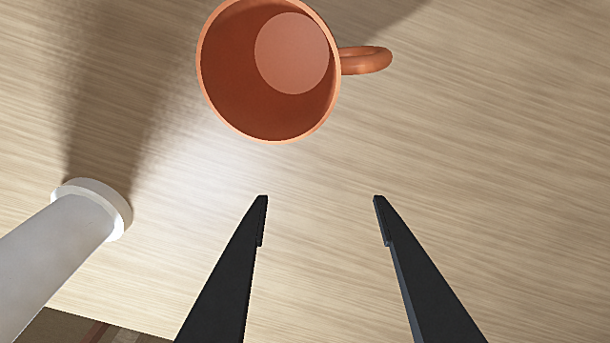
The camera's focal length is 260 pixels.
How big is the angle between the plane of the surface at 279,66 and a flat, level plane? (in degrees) 0°
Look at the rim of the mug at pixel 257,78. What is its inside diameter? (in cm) 7.5 cm
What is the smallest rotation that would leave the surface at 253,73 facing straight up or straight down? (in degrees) 82°
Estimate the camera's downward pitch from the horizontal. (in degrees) 59°
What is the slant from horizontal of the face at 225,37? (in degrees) 88°
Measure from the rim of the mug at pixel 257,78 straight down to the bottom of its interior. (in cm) 8.8 cm
